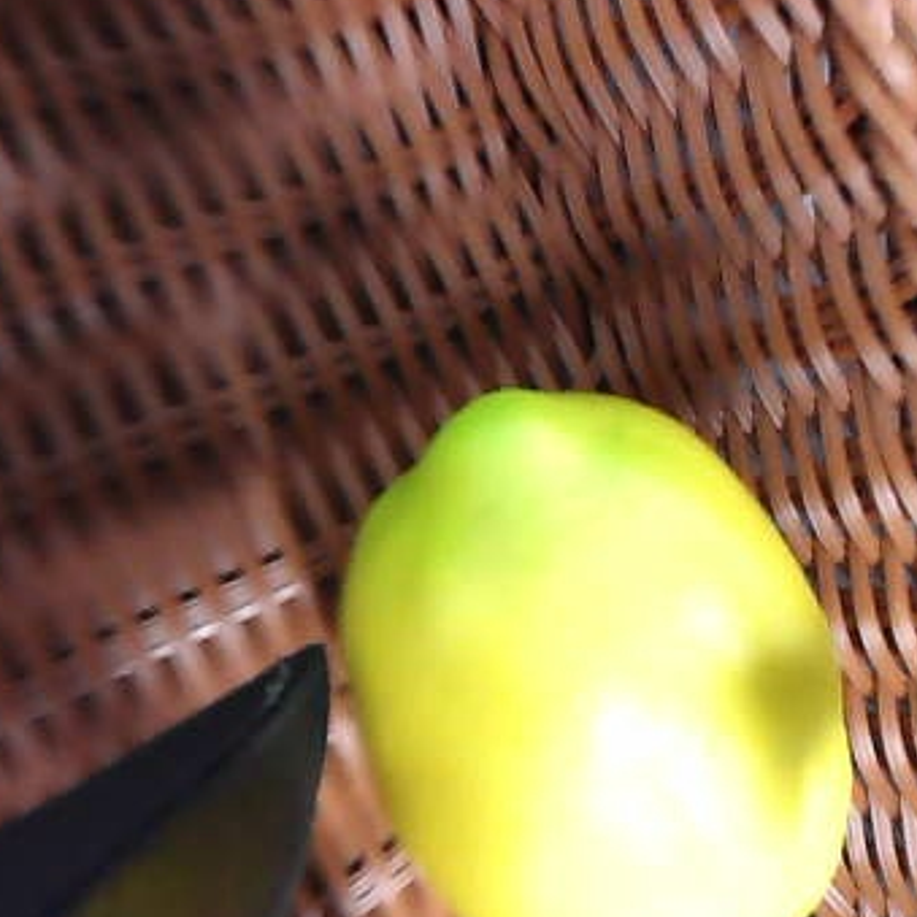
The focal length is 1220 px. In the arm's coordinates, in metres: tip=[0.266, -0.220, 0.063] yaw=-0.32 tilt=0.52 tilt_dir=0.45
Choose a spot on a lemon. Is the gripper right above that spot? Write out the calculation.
Lemon: pixel (593, 693)
Spot straight below the gripper: (628, 682)
Offset right in the picture: about -0.008 m
Offset up in the picture: about 0.001 m
Picture right, in the arm's axes = (cos(yaw), sin(yaw)) = (cos(-0.32), sin(-0.32)) = (0.949, -0.315)
Picture up, in the arm's axes = (-sin(yaw), cos(yaw)) = (0.315, 0.949)
Move = offset right * picture right + offset up * picture up = -0.008 * (0.949, -0.315) + 0.001 * (0.315, 0.949) = (-0.007, 0.003) m
Target = tip + move = (0.266, -0.220) + (-0.007, 0.003) = (0.259, -0.217) m
Distance to move = sqrt((-0.007)^2 + 0.003^2) = 0.008 m
Lined up (within 0.02 m)? 0.008 < 0.02, so yes
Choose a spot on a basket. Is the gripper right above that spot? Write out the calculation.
Basket: pixel (285, 190)
Spot straight below the gripper: (628, 682)
Offset right in the picture: about -0.030 m
Offset up in the picture: about 0.060 m
Picture right, in the arm's axes = (cos(yaw), sin(yaw)) = (cos(-0.32), sin(-0.32)) = (0.949, -0.315)
Picture up, in the arm's axes = (-sin(yaw), cos(yaw)) = (0.315, 0.949)
Move = offset right * picture right + offset up * picture up = -0.030 * (0.949, -0.315) + 0.060 * (0.315, 0.949) = (-0.010, 0.066) m
Target = tip + move = (0.266, -0.220) + (-0.010, 0.066) = (0.256, -0.154) m
Distance to move = sqrt((-0.010)^2 + 0.066^2) = 0.067 m
Lined up (within 0.02 m)? 0.067 >= 0.02, so no
